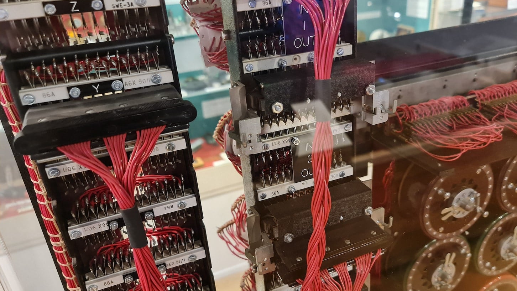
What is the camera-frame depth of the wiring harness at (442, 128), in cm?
58.9
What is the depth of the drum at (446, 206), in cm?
60.4
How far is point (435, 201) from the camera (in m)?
0.57
